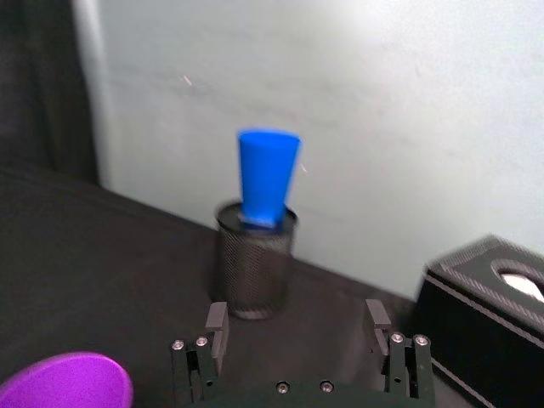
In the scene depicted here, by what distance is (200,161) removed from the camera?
84.2 cm

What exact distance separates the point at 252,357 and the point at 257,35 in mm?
597

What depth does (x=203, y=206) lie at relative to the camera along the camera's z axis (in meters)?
0.886

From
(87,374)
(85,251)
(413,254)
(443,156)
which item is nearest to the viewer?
(87,374)

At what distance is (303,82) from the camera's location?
25.41 inches

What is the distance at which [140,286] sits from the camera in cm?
37.3

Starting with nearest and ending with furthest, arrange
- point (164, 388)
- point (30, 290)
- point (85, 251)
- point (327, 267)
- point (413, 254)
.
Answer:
point (164, 388) < point (30, 290) < point (85, 251) < point (413, 254) < point (327, 267)

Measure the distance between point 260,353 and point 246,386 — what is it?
36 mm

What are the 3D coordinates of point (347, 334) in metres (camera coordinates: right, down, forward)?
(0.076, 0.130, 0.333)

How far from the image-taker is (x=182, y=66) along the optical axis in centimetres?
78.0

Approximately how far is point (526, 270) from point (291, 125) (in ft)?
1.587

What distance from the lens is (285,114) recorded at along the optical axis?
2.251 feet

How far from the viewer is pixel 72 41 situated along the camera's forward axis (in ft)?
2.685

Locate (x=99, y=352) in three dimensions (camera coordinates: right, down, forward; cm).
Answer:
(-15.0, 12.8, 28.8)

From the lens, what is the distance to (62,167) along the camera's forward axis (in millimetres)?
867

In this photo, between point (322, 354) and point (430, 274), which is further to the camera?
point (322, 354)

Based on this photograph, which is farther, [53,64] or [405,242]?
[53,64]

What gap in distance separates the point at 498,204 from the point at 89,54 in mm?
1030

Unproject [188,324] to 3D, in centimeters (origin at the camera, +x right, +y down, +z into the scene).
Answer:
(-8.2, 11.8, 32.7)

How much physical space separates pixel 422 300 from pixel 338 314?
0.302ft

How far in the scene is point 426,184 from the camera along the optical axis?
0.591 metres

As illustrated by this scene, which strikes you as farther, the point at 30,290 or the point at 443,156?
the point at 443,156

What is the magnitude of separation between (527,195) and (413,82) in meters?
0.253
